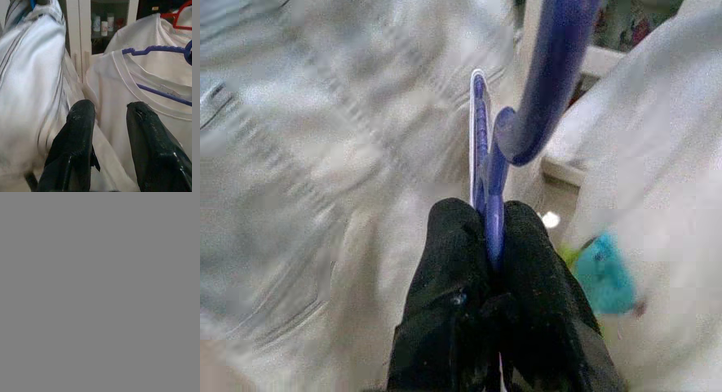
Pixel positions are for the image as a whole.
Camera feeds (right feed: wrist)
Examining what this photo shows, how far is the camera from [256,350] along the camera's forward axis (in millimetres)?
253

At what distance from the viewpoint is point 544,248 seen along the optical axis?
0.227 feet

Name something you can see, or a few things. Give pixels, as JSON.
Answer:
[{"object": "purple hanger", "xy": [492, 155]}]

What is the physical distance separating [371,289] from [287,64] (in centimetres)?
20.5

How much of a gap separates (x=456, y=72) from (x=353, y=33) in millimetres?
110

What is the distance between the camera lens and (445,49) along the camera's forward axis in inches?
12.14

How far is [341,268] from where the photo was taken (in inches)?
11.30

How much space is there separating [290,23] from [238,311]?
0.666 ft

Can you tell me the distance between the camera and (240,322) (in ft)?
0.790

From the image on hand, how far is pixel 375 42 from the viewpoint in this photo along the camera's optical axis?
25.7 cm

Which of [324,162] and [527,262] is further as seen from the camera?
[324,162]

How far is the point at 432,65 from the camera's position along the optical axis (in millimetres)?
303

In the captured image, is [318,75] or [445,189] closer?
[318,75]

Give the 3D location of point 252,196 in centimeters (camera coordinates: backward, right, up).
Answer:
(-22.6, -14.4, -0.4)

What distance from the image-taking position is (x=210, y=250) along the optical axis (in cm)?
21.9

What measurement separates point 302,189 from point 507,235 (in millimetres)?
216

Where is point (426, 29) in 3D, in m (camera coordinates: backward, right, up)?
(-0.286, -0.030, 0.141)

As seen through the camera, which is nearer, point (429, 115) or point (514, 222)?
point (514, 222)
